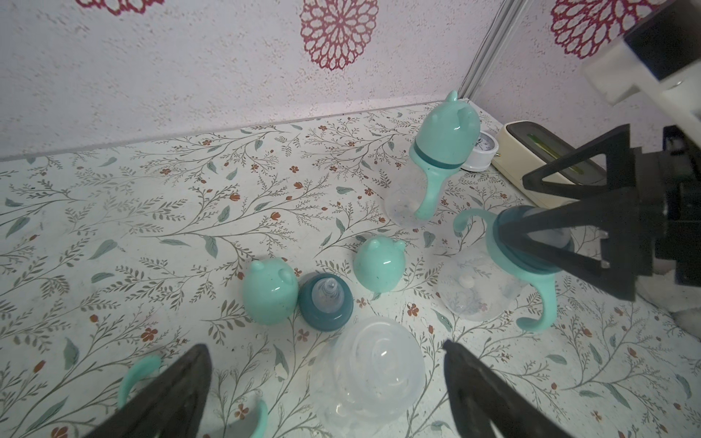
**Which of these two is further from the camera: the surface at (x=155, y=415), the desk seen at (x=152, y=227)? Reply in plain English.**
the desk seen at (x=152, y=227)

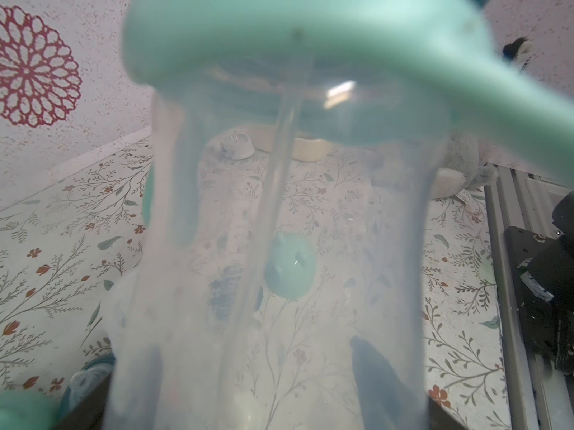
**Which of these two is further from the camera: the surface at (x=46, y=43), the surface at (x=27, y=337)? Reply in plain English.**
the surface at (x=46, y=43)

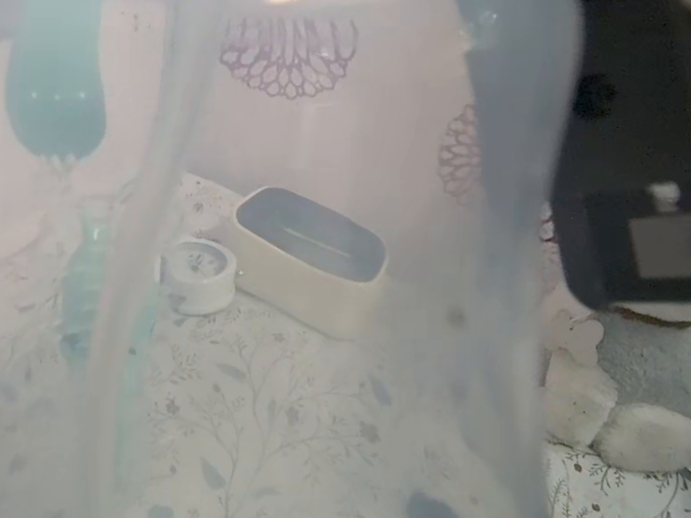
**Which of these two is further from the camera: the surface at (x=679, y=399), the surface at (x=584, y=299)? Reply in plain English.**
the surface at (x=679, y=399)

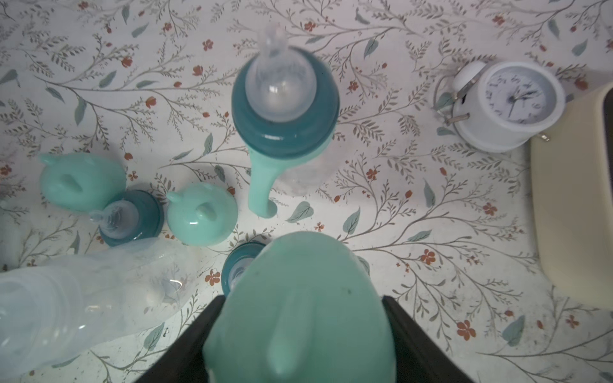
**Which of these two is further from the camera: the white alarm clock seen at (x=508, y=103), the surface at (x=274, y=370)? Reply in plain English.**
the white alarm clock seen at (x=508, y=103)

